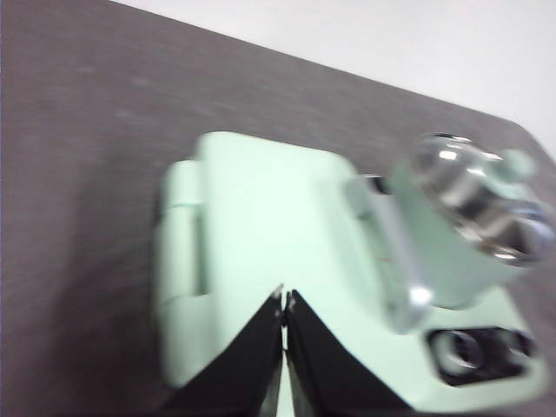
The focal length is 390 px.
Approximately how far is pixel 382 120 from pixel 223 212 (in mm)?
499

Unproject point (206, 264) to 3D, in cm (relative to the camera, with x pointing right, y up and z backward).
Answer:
(-5.5, -3.9, -27.8)

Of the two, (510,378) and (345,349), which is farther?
(510,378)

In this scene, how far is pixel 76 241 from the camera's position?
33.4 cm

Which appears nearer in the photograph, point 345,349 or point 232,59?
point 345,349

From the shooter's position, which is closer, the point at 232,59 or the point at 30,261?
the point at 30,261

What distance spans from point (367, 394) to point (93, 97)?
18.60 inches

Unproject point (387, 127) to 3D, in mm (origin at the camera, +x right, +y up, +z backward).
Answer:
(183, 146, -708)

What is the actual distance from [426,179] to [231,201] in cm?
17.1

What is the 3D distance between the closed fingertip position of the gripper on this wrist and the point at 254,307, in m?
0.144

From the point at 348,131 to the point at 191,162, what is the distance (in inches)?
14.39

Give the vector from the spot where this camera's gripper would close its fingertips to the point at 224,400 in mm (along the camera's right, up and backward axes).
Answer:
(-12, -4, 53)

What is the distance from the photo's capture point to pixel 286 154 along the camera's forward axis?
1.254 ft

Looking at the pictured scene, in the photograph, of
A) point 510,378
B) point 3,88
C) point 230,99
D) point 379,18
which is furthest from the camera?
point 379,18

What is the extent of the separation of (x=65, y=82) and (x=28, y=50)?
0.063 meters

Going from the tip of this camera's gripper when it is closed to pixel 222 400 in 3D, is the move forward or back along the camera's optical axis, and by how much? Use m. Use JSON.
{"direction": "back", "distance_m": 0.053}

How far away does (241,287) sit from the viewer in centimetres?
26.6

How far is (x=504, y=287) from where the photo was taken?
54.3 centimetres

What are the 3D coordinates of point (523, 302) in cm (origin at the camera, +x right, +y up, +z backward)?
(32.4, -12.8, -53.8)

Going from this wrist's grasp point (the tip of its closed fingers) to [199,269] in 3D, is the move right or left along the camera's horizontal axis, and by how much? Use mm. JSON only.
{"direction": "left", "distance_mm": 62}

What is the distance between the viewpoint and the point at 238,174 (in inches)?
13.25

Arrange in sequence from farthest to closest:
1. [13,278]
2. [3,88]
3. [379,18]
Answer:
[379,18] > [3,88] > [13,278]

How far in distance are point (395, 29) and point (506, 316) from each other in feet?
1.821

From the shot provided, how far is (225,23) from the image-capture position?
66.6 cm

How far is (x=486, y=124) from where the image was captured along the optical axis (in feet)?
3.030

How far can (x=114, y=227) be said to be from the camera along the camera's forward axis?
356 millimetres

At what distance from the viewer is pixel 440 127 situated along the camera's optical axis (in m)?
0.805
